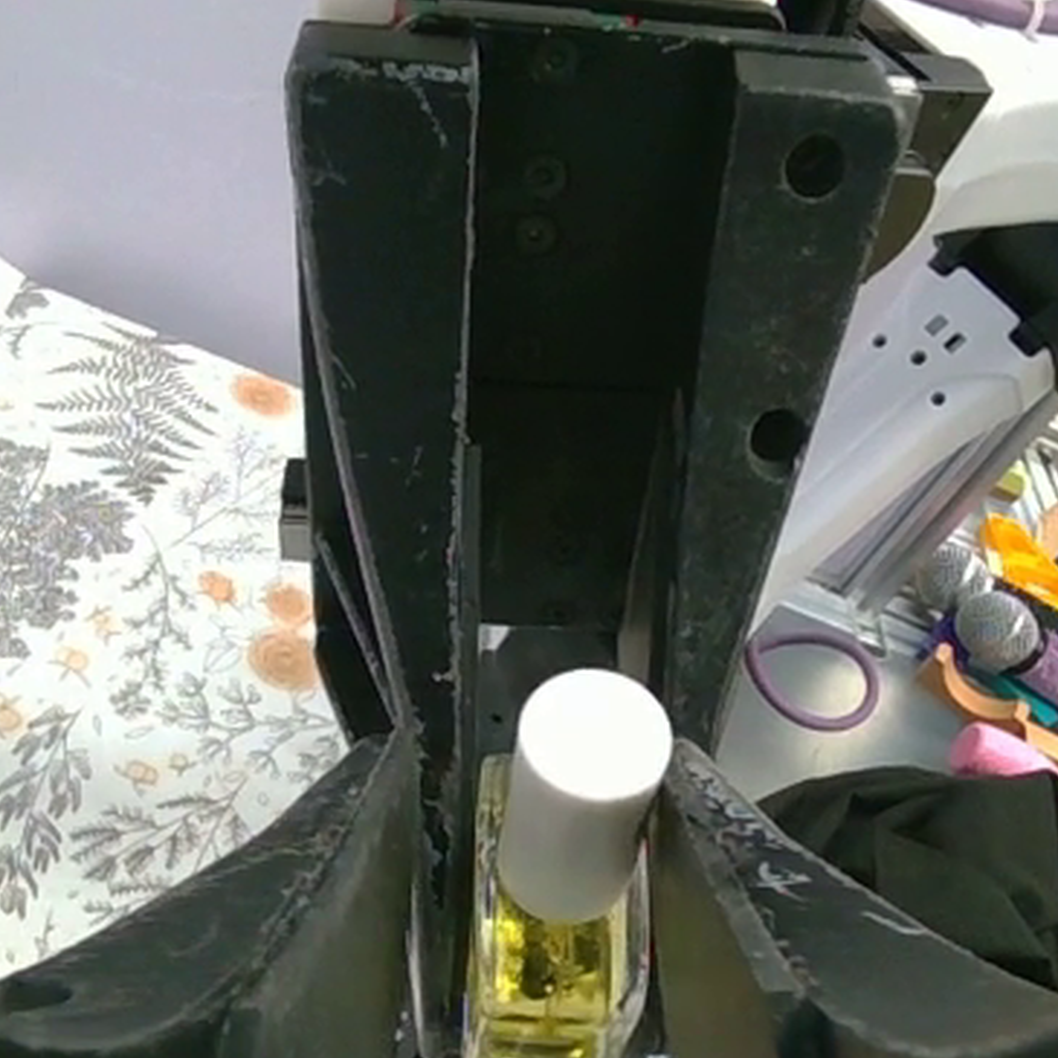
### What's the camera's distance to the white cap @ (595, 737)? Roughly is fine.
Around 13 cm.

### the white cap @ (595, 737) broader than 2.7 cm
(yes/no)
No

